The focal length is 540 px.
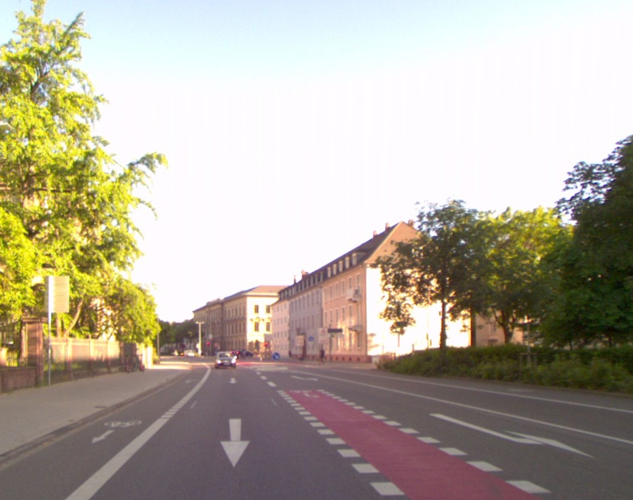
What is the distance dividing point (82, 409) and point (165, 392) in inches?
277

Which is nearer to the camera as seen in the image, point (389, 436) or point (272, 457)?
point (272, 457)

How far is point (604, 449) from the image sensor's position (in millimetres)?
8483

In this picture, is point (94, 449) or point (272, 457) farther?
point (94, 449)

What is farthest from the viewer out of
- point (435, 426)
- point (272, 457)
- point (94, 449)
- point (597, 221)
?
point (597, 221)

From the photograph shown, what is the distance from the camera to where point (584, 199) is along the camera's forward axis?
19355 millimetres

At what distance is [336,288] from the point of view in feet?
243

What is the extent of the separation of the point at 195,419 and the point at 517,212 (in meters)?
40.2

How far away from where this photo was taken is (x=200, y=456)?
25.5ft

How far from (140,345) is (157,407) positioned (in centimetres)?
2652

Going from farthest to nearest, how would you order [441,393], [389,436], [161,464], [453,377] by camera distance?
[453,377] > [441,393] > [389,436] > [161,464]

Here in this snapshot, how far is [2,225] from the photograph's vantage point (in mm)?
16766

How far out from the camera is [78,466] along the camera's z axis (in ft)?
22.9

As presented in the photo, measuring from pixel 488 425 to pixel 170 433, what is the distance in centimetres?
640

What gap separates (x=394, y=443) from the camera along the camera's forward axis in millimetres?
8911

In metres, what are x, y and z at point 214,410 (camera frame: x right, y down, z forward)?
(-2.81, 4.33, 13.86)

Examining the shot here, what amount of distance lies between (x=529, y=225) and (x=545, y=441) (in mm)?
43218

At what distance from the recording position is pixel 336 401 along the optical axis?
15651 millimetres

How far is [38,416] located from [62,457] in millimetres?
5055

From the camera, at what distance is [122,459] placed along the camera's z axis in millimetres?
7483

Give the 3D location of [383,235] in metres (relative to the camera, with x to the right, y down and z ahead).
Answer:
(8.00, -1.31, 71.05)

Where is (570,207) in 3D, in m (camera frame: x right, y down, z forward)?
(8.31, -1.22, 19.86)

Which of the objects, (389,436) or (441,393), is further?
(441,393)
